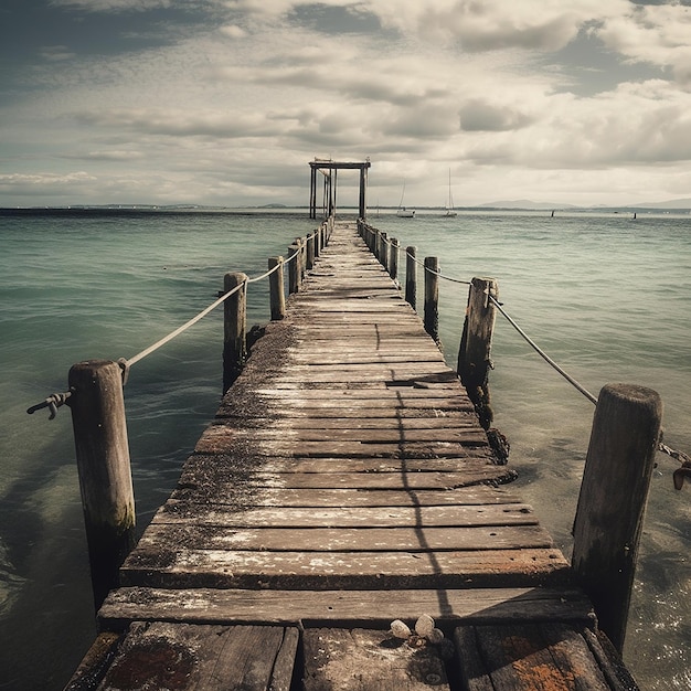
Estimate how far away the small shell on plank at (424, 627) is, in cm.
211.9
